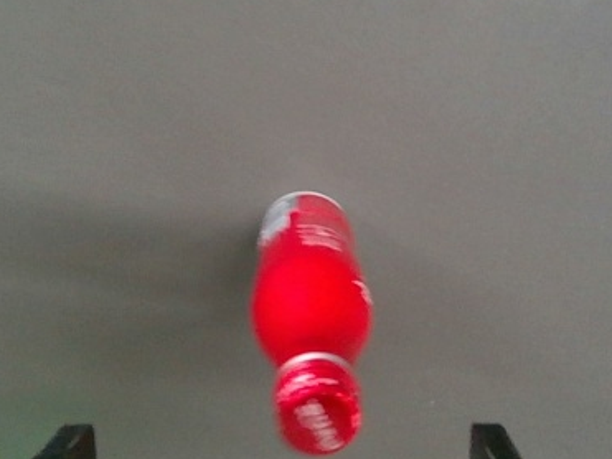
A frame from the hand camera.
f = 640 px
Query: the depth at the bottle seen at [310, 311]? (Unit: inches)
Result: 9.7
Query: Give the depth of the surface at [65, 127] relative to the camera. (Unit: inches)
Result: 13.8
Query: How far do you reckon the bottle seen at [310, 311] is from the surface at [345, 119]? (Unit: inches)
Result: 5.7
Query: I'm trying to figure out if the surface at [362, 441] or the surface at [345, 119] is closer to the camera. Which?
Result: surface at [345, 119]
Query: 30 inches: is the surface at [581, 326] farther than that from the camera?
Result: no
